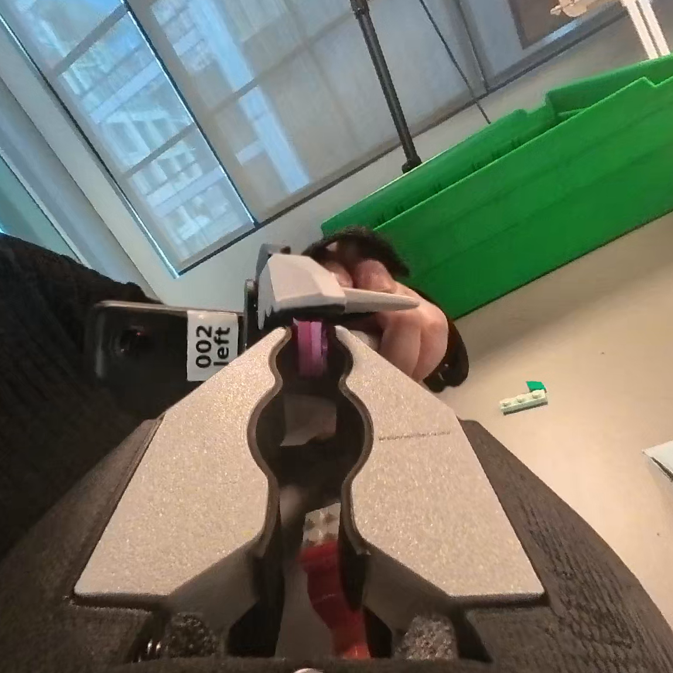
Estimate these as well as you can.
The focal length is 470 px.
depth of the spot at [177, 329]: 9.8 inches
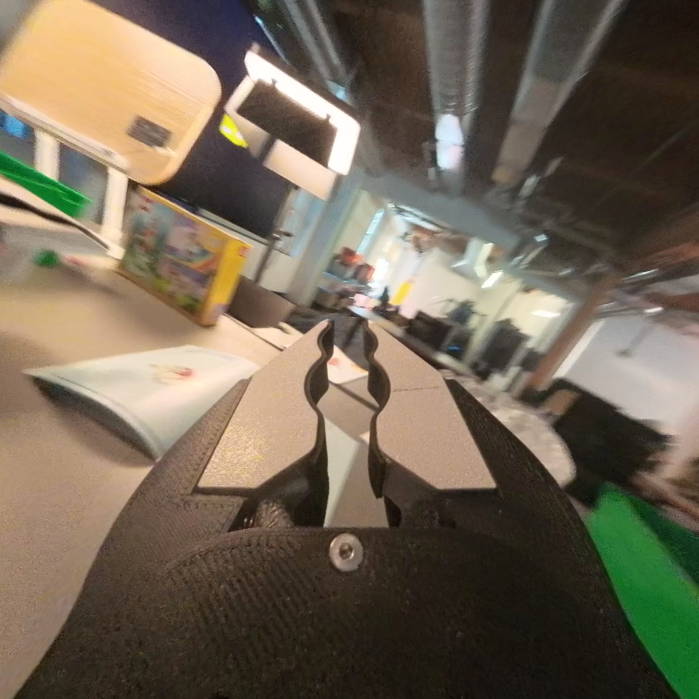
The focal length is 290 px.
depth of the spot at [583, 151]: 122.7 inches
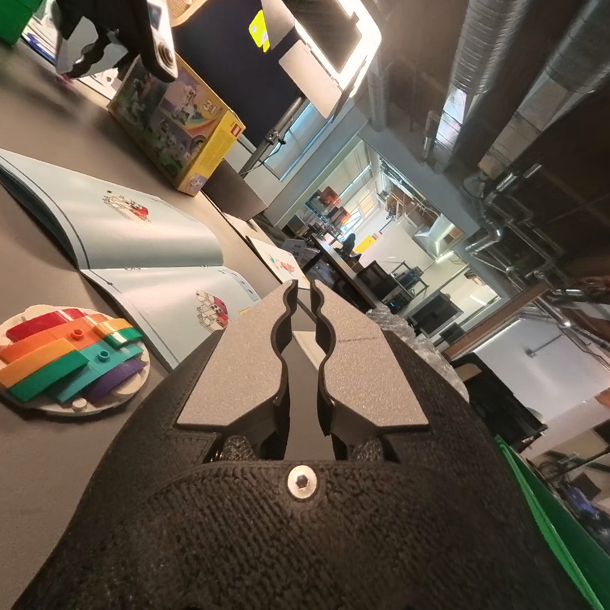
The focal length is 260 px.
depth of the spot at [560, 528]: 11.1 inches
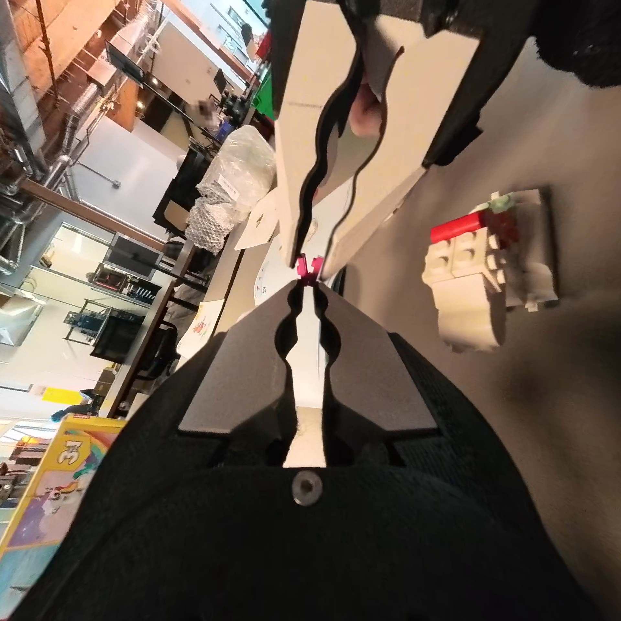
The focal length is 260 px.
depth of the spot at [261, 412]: 2.7 inches
